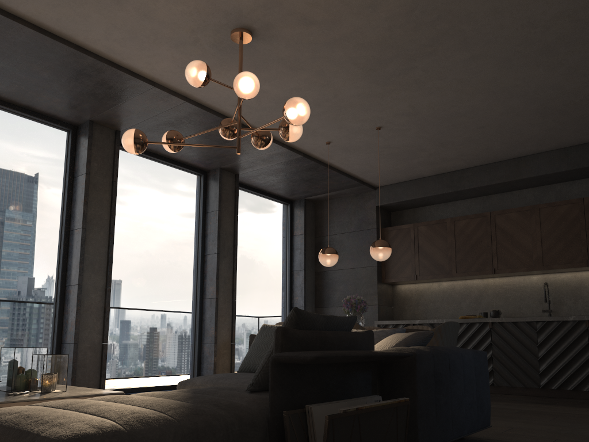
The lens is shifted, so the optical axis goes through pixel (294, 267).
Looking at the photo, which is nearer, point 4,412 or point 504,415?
point 4,412

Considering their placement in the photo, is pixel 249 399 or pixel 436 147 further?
pixel 436 147

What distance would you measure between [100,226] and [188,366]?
2194 millimetres

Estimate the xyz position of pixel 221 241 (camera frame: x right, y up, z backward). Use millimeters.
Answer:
(-996, 358, -6951)

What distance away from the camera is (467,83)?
4798 millimetres

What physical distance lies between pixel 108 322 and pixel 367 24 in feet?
12.8

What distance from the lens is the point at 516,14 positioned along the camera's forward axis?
3.80 meters

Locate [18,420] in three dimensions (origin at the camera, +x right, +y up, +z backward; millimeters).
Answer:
(-946, -524, -1743)

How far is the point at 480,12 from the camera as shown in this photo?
12.4 feet

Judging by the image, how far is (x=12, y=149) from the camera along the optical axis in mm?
5162

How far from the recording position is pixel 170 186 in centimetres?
668

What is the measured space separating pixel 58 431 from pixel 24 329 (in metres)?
4.05

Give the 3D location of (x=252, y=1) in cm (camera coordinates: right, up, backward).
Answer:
(-30, 192, -367)

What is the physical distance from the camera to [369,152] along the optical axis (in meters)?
6.56

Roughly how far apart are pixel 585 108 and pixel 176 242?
4975 mm

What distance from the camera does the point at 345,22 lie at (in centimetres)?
390

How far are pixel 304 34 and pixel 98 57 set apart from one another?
5.89ft

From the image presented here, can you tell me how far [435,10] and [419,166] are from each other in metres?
3.42

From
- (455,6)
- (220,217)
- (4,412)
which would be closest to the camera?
(4,412)

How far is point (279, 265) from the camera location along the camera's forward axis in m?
8.29

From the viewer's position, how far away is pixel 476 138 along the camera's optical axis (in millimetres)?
6080

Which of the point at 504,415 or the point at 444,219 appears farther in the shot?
the point at 444,219

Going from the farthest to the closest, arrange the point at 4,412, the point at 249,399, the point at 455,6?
the point at 455,6, the point at 249,399, the point at 4,412
